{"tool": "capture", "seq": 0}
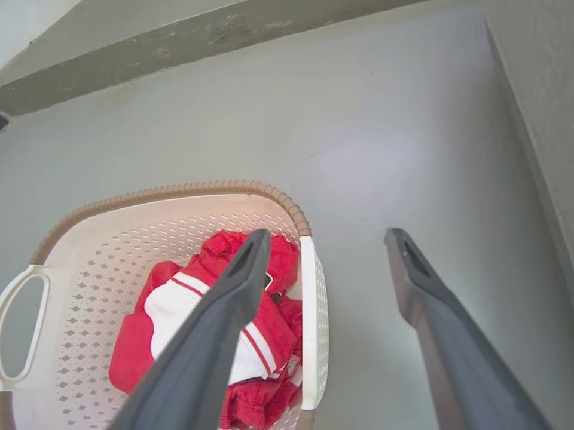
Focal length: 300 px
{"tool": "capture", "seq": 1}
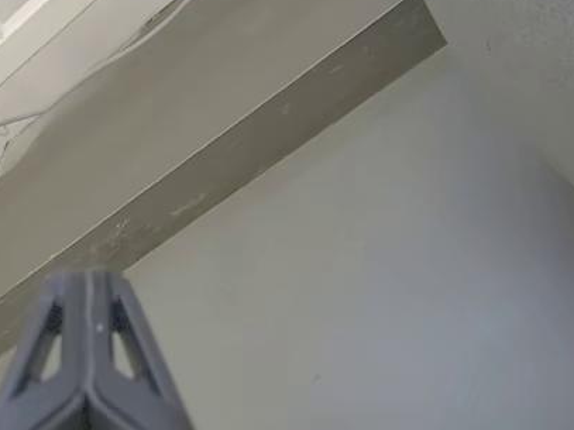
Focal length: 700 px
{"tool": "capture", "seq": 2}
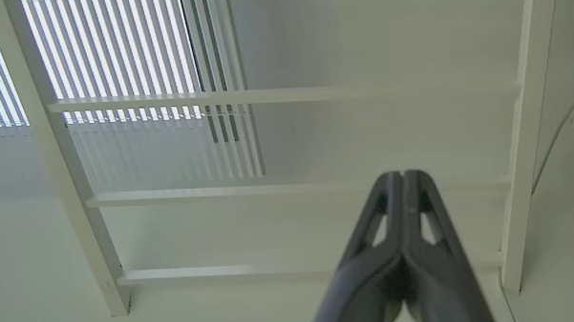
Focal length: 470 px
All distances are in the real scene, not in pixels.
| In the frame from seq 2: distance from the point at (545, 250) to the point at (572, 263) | 6 cm |
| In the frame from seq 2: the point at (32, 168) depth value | 127 cm |
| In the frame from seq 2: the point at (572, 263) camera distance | 91 cm |
